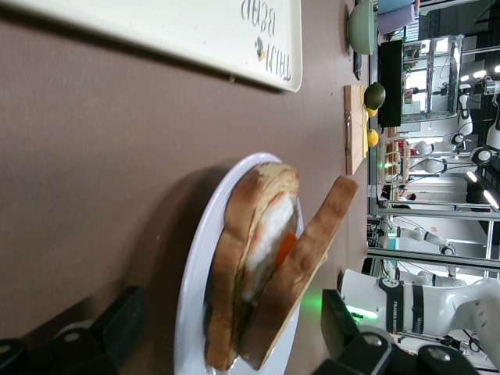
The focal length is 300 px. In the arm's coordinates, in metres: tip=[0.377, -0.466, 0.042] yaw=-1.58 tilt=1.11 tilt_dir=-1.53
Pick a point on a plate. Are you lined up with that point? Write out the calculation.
Plate: pixel (191, 322)
Spot straight below the gripper: (198, 298)
Gap right in the image ~ -0.009 m
Gap up in the image ~ -0.010 m
Image right, in the arm's axes = (cos(yaw), sin(yaw)) = (cos(-1.58), sin(-1.58)) = (-0.009, -1.000)
Image up, in the arm's axes = (-sin(yaw), cos(yaw)) = (1.000, -0.009)
Move = gap right * image right + gap up * image up = -0.009 * (-0.009, -1.000) + (-0.010) * (1.000, -0.009) = (-0.010, 0.009) m
New position = tip + move = (0.377, -0.466) + (-0.010, 0.009) = (0.367, -0.457) m
Length of the move = sqrt((-0.010)**2 + 0.009**2) = 0.013 m
Lined up (within 0.02 m)? 0.013 < 0.02, so yes
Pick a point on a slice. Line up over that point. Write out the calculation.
Slice: pixel (261, 198)
Spot straight below the gripper: (198, 298)
Gap right in the image ~ 0.041 m
Gap up in the image ~ 0.054 m
Image right, in the arm's axes = (cos(yaw), sin(yaw)) = (cos(-1.58), sin(-1.58)) = (-0.009, -1.000)
Image up, in the arm's axes = (-sin(yaw), cos(yaw)) = (1.000, -0.009)
Move = gap right * image right + gap up * image up = 0.041 * (-0.009, -1.000) + 0.054 * (1.000, -0.009) = (0.054, -0.041) m
New position = tip + move = (0.377, -0.466) + (0.054, -0.041) = (0.431, -0.507) m
Length of the move = sqrt(0.054**2 + (-0.041)**2) = 0.068 m
Already lined up (within 0.02 m)? 0.068 >= 0.02, so no
